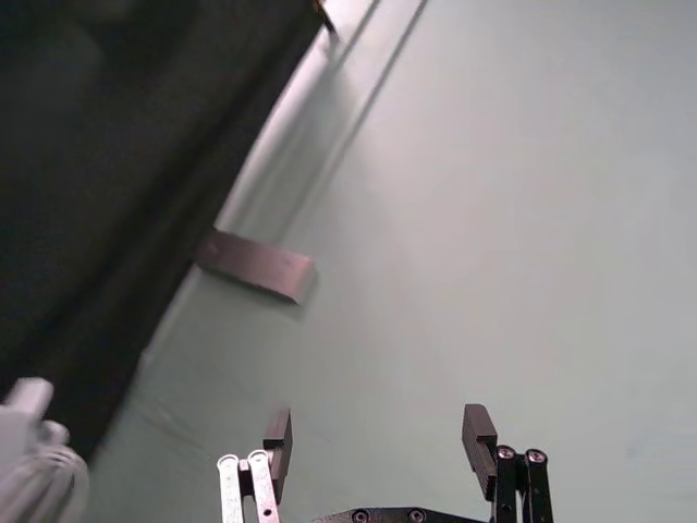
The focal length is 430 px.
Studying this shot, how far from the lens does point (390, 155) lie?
97.4cm

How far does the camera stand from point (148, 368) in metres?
0.893

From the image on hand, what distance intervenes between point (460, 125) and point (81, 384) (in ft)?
3.105

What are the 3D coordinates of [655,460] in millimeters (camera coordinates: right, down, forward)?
(452, 291, 624)

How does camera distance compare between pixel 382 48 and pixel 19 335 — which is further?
pixel 382 48

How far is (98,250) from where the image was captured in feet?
2.649

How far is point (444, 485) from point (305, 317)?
385mm

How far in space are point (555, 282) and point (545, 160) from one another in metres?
0.270

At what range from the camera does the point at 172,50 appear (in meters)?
0.843

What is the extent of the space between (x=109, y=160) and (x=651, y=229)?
39.33 inches

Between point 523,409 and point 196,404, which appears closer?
point 523,409

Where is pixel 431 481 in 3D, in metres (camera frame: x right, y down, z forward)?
(0.135, 0.350, 0.681)

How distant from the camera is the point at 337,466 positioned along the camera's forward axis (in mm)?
724

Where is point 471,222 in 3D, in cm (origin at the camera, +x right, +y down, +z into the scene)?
(24.6, -7.9, 85.6)

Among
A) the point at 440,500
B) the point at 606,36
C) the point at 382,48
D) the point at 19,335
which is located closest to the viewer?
the point at 440,500

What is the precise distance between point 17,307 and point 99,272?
13.9 centimetres

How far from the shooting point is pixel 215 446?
2.591ft

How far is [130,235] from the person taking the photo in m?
0.848

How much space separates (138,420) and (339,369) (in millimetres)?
422

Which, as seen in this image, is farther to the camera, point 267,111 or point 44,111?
point 267,111

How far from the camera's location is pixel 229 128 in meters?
0.983

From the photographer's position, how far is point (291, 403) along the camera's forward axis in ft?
2.587

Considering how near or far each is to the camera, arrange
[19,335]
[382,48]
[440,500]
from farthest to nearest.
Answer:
[382,48] > [19,335] > [440,500]
